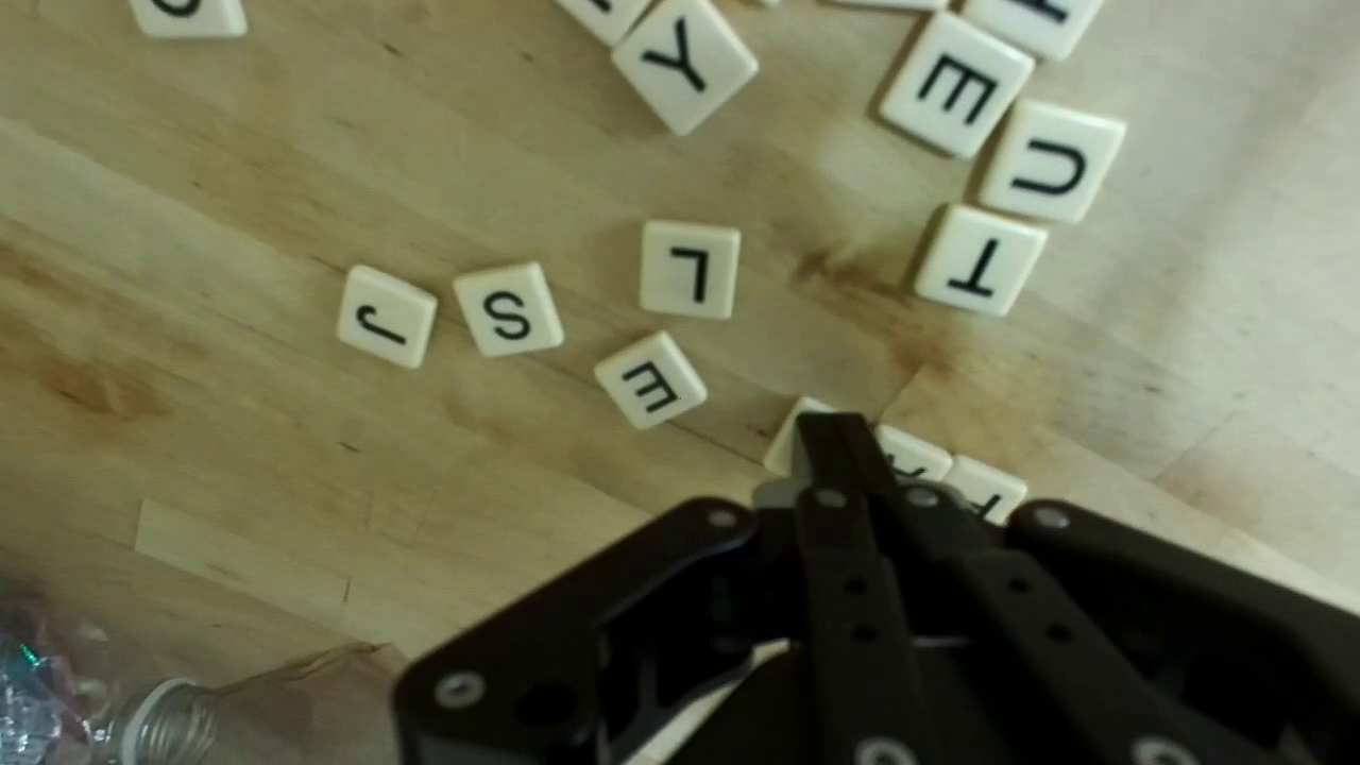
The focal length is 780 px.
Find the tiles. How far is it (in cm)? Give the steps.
Pixel: (687, 287)
Opposite edges: (641, 263), (737, 275)
Span in the image = √((737 − 641)² + (275 − 263)²) = 97 px
Real span ≈ 1.9 cm
Distance = focal length × real span / span in the image = 780 × 1.9 / 97 = 15.3 cm
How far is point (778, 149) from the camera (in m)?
0.143
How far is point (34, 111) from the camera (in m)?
0.154
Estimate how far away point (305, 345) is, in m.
0.178
